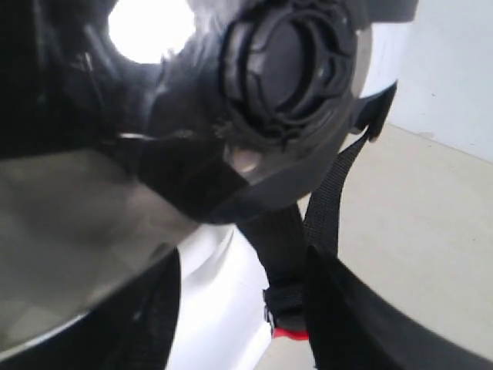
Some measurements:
fingertip-to-round visor pivot at (290, 66) displacement - right by 0.4 inches, up by 2.5 inches, back by 0.8 inches
sideways offset of the black chin strap at (281, 247) from fingertips - right by 0.6 inches
the black chin strap at (281, 247) z-depth - 5.7 inches
